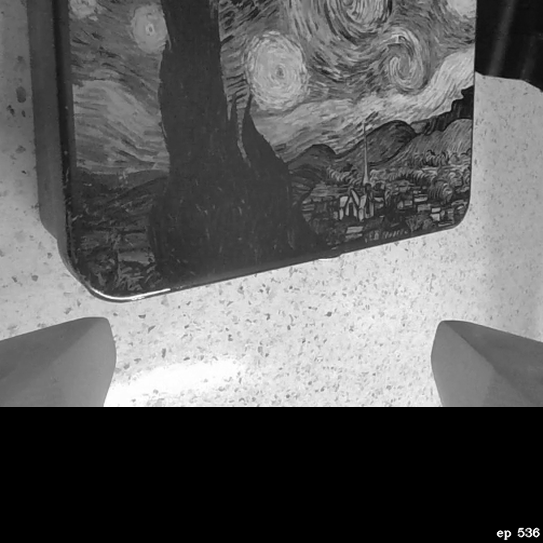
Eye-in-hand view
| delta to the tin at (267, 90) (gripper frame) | 0.002 meters to the left, then 0.041 meters up, then 0.057 meters forward |
